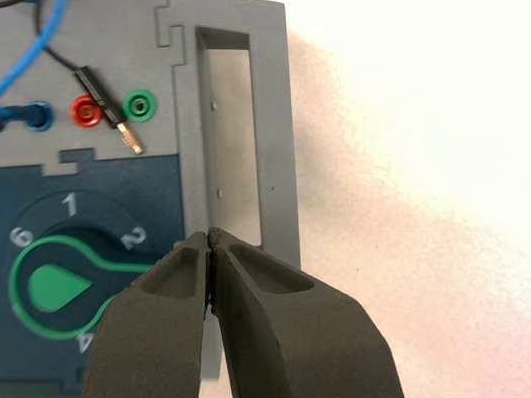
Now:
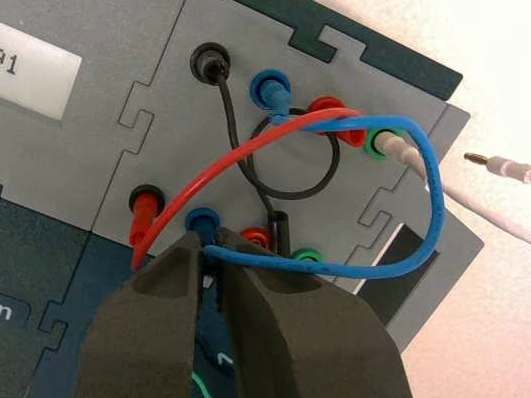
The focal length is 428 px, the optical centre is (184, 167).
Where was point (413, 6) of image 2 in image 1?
[458, 193]
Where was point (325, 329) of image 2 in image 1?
on the gripper
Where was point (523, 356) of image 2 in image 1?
out of view
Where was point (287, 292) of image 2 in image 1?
on the gripper
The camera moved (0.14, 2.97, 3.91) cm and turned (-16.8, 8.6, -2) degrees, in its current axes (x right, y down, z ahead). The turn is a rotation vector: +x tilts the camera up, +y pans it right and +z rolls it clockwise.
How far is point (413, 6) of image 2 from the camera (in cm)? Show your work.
Match in image 1: (458, 193)
Lens distortion: small
With the camera's turn undone = (458, 193) rotated by (16.8, -8.6, 2) degrees = (380, 77)
Disparity in y = 77 − 6 = 71 px
Pixels from centre = 77 − 167 = -90 px
Depth = (focal length × move down − pixels from centre × move ahead) ÷ disparity = (428 × 2.97 − (-90) × 3.91) ÷ 71 = (1271.16 − (-351.9)) ÷ 71 = 1623.06 ÷ 71 = 22.9 cm
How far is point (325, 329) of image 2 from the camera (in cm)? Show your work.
Match in image 1: it moves with the camera, so can't triangulate
Estimated depth ≈ 7.4 cm
